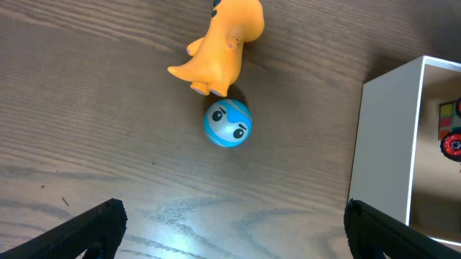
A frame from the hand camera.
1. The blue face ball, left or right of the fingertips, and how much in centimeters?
left 0.4 cm
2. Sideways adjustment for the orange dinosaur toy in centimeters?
left 2.4 cm
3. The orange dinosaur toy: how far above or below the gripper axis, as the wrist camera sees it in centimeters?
up 1.5 cm
